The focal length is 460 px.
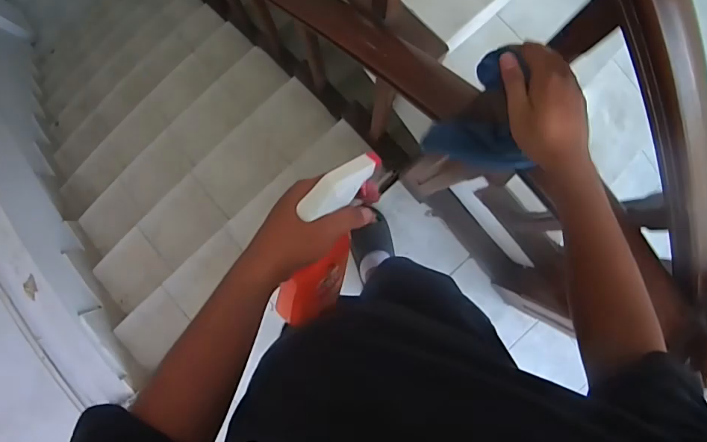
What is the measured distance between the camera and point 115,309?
171.3 centimetres

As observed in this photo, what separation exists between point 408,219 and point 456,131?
0.846m

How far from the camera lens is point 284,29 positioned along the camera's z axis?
5.608 feet

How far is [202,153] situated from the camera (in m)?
1.905

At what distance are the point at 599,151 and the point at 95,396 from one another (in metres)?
1.804

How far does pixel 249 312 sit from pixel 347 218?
0.132 meters

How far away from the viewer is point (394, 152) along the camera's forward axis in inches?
61.95

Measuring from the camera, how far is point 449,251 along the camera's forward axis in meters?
1.427

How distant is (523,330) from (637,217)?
89.6cm

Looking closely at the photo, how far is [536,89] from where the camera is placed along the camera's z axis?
41.7 centimetres

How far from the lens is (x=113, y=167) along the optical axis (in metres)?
1.991

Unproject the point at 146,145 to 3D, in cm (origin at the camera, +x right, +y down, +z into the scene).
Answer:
(-95.1, -34.6, 195.3)

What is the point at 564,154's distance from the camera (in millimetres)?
400

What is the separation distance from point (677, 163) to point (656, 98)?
9.2 centimetres

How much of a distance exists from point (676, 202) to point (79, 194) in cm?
229.6

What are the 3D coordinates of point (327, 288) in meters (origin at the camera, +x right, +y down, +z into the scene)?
(-0.029, 0.077, 0.527)

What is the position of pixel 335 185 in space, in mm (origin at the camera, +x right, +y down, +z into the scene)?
(-17, -33, 430)

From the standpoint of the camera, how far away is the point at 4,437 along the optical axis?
3.207ft
